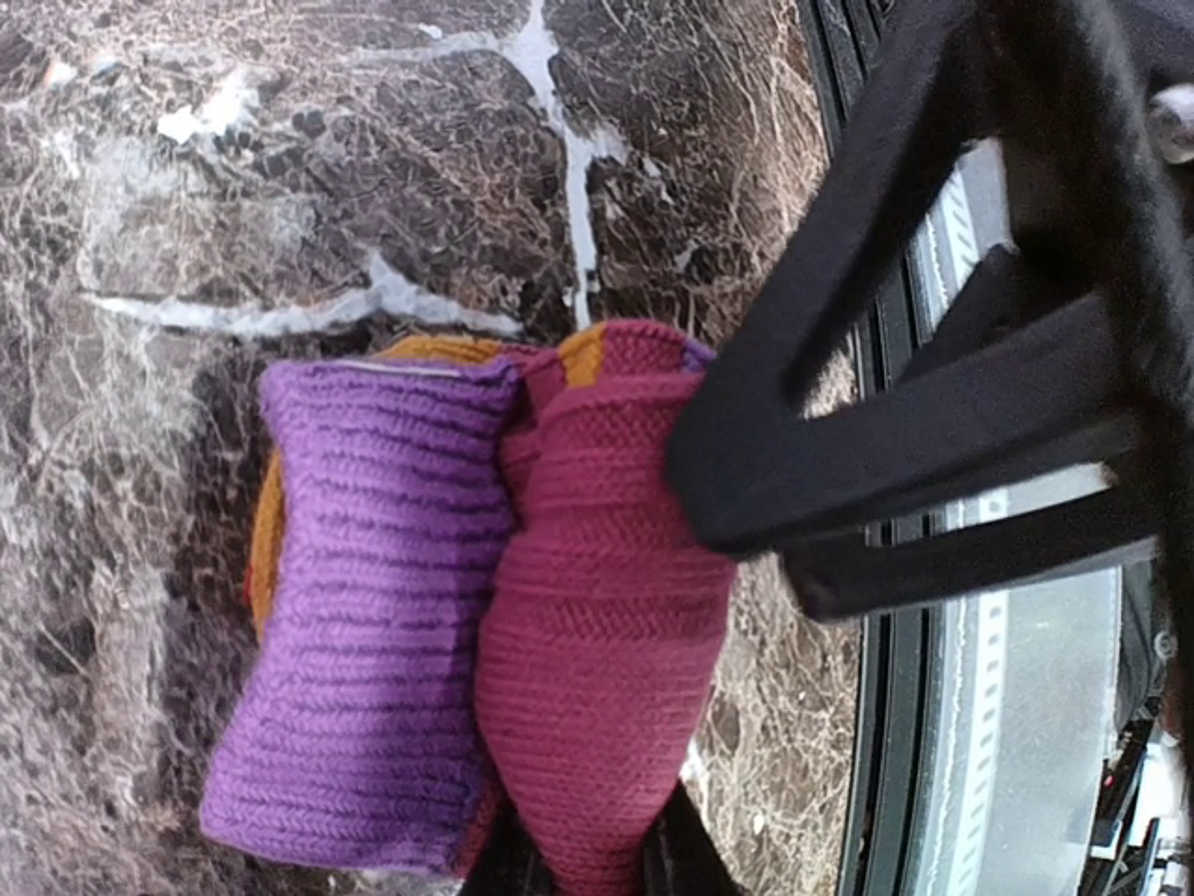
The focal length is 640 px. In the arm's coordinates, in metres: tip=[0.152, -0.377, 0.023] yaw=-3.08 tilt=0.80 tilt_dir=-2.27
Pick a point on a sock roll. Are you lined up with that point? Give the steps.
Sock roll: at (560, 616)
Spot straight below the gripper: (543, 758)
Error right in the picture ≈ -0.016 m (measured parallel to the ground, though from here the point appears right of the landing spot)
Error up in the picture ≈ 0.030 m
Picture right, in the arm's axes = (cos(yaw), sin(yaw)) = (cos(-3.08), sin(-3.08)) = (-0.998, -0.062)
Picture up, in the arm's axes = (-sin(yaw), cos(yaw)) = (0.062, -0.998)
Move = error right × picture right + error up × picture up = -0.016 × (-0.998, -0.062) + 0.030 × (0.062, -0.998) = (0.018, -0.029) m
Goal = tip + move = (0.152, -0.377) + (0.018, -0.029) = (0.170, -0.406) m
Length of the move = √(0.018² + (-0.029)²) = 0.034 m
Lined up (within 0.02 m)? 0.034 ≥ 0.02, so no
